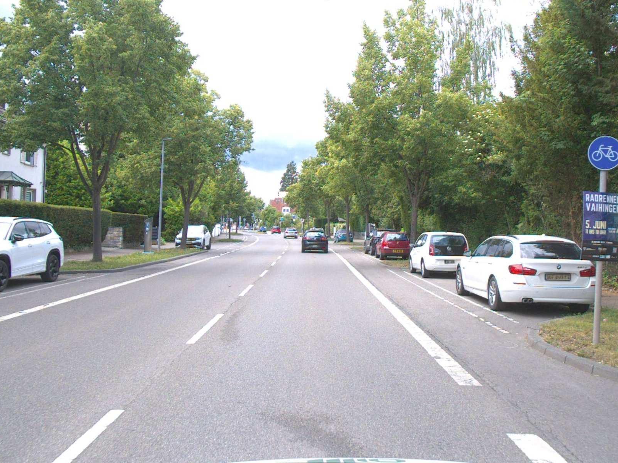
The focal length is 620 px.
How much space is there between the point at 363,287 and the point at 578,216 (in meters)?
6.88

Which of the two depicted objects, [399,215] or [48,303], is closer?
[48,303]

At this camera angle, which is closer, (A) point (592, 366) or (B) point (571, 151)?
(A) point (592, 366)

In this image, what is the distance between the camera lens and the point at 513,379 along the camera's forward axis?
6496mm

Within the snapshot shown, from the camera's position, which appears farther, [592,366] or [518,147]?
[518,147]

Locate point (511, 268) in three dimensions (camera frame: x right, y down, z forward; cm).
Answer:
(386, 68, 1180)

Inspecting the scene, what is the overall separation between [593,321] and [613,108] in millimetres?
9567

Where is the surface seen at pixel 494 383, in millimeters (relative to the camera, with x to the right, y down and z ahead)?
(1908, 1497, 6390)

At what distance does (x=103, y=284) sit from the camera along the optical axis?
16683 millimetres

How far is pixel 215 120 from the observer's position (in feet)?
122

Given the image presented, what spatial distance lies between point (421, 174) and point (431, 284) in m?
10.6

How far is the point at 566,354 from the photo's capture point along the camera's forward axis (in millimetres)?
7437

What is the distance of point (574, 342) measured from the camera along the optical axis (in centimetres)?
805

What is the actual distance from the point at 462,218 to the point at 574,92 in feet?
53.1

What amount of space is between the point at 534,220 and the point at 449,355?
16454 millimetres

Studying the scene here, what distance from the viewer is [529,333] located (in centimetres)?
939

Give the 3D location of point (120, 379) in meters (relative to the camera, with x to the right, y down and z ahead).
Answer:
(-1.91, 1.43, 6.39)

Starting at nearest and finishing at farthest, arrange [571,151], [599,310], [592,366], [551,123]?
[592,366], [599,310], [551,123], [571,151]

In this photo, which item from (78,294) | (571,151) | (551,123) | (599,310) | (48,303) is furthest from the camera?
(571,151)

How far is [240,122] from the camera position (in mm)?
38230

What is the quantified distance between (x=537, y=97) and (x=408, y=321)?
8325 millimetres

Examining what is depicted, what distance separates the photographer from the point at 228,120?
3842 centimetres

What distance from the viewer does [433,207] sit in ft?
109
